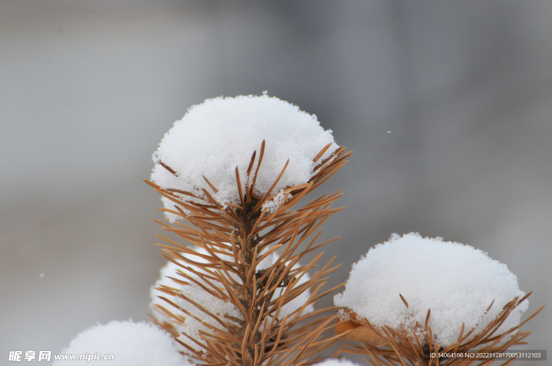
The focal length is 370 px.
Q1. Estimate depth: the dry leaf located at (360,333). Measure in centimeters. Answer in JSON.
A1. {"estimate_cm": 12.5}

